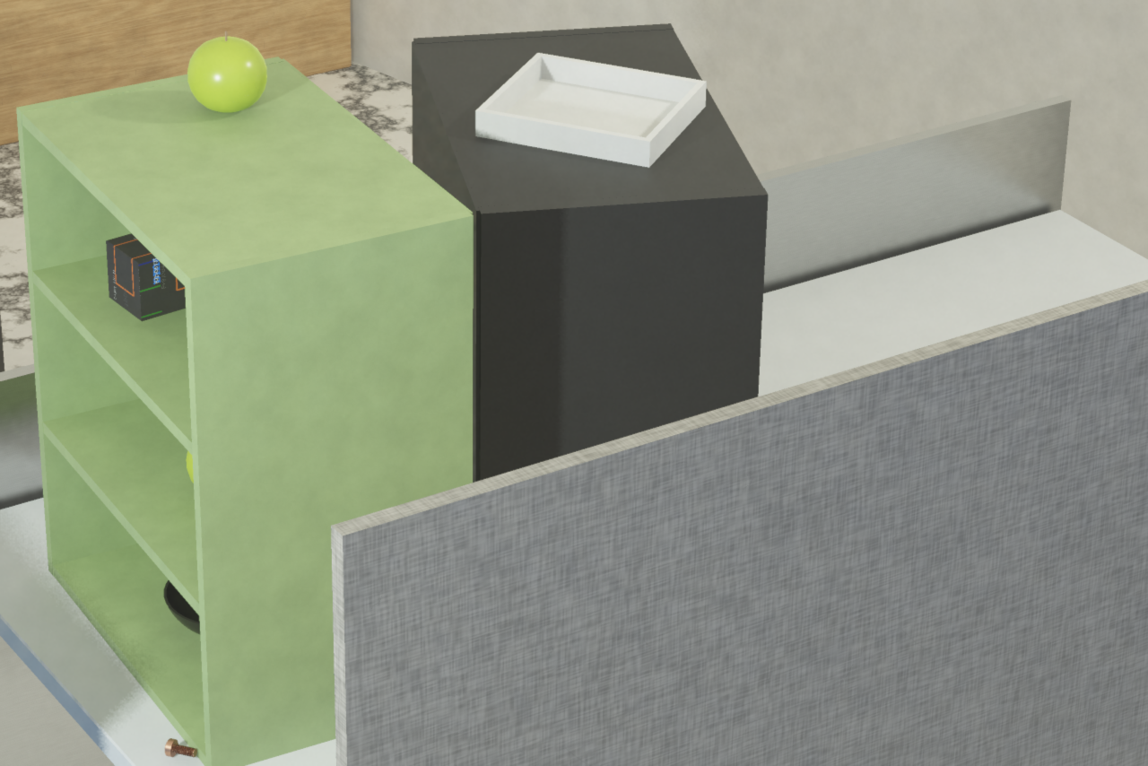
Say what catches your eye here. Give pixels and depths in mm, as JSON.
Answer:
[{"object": "tray", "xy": [591, 109], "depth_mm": 3598}]

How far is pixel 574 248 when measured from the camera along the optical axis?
3406mm

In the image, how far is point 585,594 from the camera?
2.97m

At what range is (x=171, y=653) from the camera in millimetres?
3557

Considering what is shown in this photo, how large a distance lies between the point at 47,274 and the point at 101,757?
815mm

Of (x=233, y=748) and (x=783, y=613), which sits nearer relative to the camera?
(x=783, y=613)

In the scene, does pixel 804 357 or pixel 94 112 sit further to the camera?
pixel 804 357

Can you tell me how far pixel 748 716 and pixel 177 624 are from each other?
2.471 ft

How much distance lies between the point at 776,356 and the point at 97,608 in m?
1.02

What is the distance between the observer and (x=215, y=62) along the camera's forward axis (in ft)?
11.19

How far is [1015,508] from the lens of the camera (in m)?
3.25

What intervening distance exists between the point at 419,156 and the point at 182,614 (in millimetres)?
599

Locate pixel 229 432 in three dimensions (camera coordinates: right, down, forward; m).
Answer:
(-0.337, 0.049, 3.210)

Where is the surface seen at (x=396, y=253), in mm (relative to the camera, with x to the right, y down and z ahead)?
(-173, -127, 3218)

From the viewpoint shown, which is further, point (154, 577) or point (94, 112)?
point (154, 577)

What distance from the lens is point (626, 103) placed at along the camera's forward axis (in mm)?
3615

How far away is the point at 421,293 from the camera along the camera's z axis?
3.25 meters

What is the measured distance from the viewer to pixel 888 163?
441.8 cm
